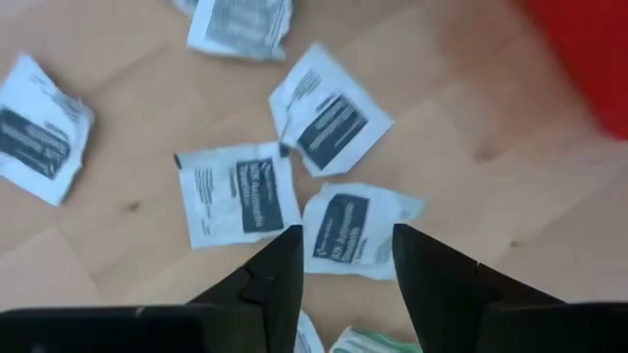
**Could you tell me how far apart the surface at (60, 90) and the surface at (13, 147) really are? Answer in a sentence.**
I'd say 33 mm.

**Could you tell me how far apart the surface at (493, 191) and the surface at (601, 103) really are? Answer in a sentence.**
I'd say 70 mm.

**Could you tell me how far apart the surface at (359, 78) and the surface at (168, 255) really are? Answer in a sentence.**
I'd say 130 mm.

